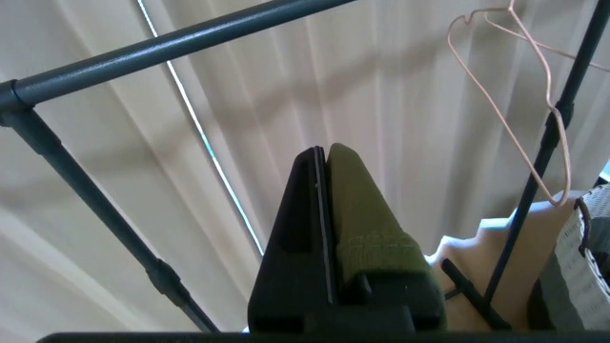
Camera-to-spot at pixel column 351, row 115 range? -> About 70.0 centimetres.
How far is the spot at pixel column 177, row 286 from me, looking through this camera? -> About 43.0 centimetres.
What's the depth of the spot at pixel column 79, row 304 in this frame? -> About 83.0 centimetres.
Estimate the camera's range to the spot at pixel column 79, row 278. -> About 74.2 centimetres.
Estimate depth: the spot at pixel column 262, row 209. -> About 78.7 centimetres.
need distance the spot at pixel column 383, row 65 to the spot at pixel column 79, row 278 -> About 85.3 centimetres.
Can you tell how far the spot at pixel column 383, row 65 is from the camera? -> About 62.6 centimetres.
